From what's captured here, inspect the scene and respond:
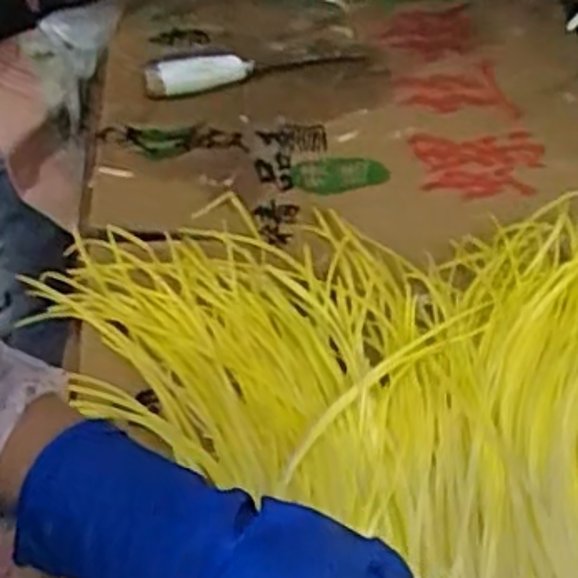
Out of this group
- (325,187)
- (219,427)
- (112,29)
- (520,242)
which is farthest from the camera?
(112,29)

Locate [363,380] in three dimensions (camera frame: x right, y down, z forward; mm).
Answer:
(42, 52, 541)

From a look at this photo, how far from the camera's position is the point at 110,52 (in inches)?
35.63

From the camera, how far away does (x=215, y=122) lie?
78.9 cm

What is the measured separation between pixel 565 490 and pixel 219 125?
1.420 ft

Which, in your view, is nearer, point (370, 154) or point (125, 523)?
point (125, 523)

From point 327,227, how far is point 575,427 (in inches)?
9.88

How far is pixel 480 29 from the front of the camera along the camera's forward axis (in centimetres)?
90.5

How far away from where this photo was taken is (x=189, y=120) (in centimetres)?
79.0

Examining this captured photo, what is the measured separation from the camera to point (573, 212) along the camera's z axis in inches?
27.13

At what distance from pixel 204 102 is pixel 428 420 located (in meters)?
0.370

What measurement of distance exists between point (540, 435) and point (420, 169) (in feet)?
0.994

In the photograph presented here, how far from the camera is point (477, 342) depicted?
58.4cm

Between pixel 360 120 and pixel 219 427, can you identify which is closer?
pixel 219 427

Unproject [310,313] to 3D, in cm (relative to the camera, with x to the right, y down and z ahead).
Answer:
(1.4, 1.6, 61.0)

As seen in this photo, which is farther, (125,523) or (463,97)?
(463,97)

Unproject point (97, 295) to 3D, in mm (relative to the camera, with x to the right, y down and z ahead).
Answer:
(-128, 5, 644)

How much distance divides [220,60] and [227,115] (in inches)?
2.21

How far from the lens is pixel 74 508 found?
0.346 meters

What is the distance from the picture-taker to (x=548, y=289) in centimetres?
60.7

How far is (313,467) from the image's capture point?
1.699ft

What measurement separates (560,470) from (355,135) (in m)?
0.373

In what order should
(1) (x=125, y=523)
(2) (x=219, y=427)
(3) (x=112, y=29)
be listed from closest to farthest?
(1) (x=125, y=523) → (2) (x=219, y=427) → (3) (x=112, y=29)
